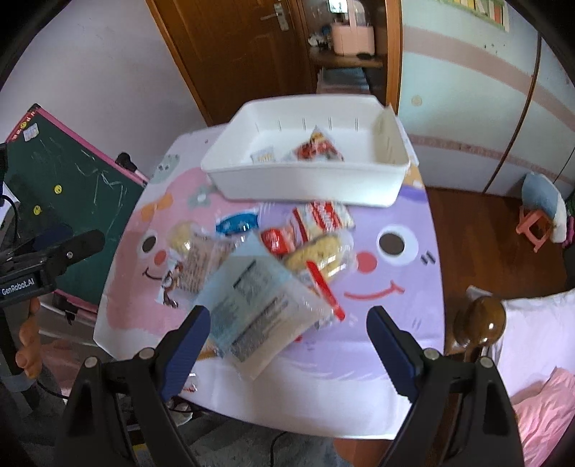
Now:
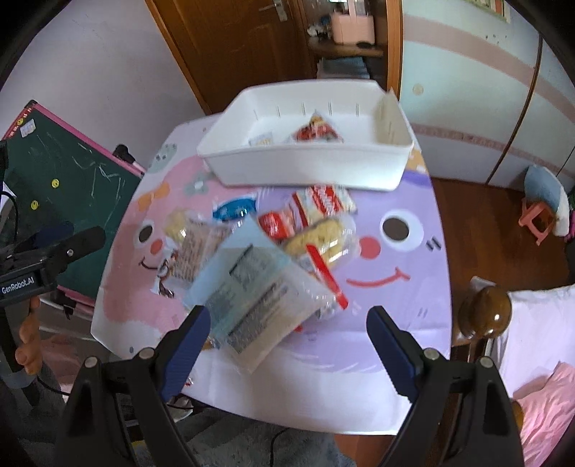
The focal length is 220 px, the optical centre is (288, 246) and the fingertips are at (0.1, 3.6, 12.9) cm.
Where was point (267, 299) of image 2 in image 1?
[269, 312]
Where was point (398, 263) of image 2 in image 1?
[393, 277]
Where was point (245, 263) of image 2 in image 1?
[248, 277]
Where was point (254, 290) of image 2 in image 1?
[257, 304]
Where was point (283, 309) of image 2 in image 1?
[284, 322]
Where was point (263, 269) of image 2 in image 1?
[266, 284]
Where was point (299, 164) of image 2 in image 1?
[299, 181]
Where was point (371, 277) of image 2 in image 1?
[367, 291]
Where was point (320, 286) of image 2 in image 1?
[318, 300]
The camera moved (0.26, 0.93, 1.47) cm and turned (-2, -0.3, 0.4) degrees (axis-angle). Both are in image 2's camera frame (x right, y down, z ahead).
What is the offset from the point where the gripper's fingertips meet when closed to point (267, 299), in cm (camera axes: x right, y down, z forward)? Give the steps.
Match in image 1: (269, 312)
Lens distortion: small
Without the rotation = (269, 312) rotated by (2, 0.3, -0.4) degrees = (271, 304)
Shift in y = 304 − 299 = 5 px, too small to triangulate
Depth by eye ≈ 22.0 cm
Right of the camera = (x − centre x) × depth / focal length = (267 − 288) × 22.0 / 220 = -2.1 cm
Down from the camera = (y − centre y) × depth / focal length = (299 − 246) × 22.0 / 220 = 5.3 cm
From the fingertips = (right, down, depth) − fingertips = (-2.1, 5.3, 22.0) − (0.1, 3.6, 12.9) = (-2.2, 1.7, 9.1) cm
Would the fingertips close on that exact spot? no
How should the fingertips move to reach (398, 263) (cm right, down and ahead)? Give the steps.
Match in image 1: (393, 277)
Lens distortion: small
Without the rotation = (393, 277) rotated by (2, 0.3, -0.4) degrees = (394, 269)
Shift in y = 269 − 263 = 6 px, too small to triangulate
Depth by eye ≈ 26.1 cm
Right of the camera ≈ 14.3 cm
Down from the camera ≈ 2.2 cm
From the fingertips = (right, down, depth) − fingertips = (14.3, 2.2, 26.1) − (0.1, 3.6, 12.9) = (14.2, -1.4, 13.2) cm
Would the fingertips close on that exact spot? no
